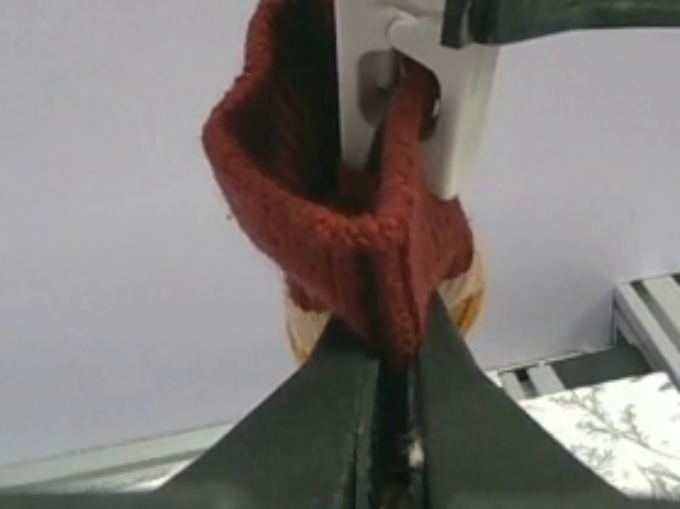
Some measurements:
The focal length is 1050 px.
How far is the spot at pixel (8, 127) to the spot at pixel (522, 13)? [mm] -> 506 millimeters
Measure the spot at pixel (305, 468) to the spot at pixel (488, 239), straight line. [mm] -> 600 millimeters
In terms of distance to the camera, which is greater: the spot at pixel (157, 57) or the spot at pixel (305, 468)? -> The spot at pixel (157, 57)
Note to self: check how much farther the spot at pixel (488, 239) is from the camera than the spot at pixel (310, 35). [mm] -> 547 millimeters
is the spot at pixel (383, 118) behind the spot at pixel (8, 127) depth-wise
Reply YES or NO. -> NO
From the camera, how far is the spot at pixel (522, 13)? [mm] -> 115 millimeters
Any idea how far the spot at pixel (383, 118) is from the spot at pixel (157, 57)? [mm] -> 465 millimeters
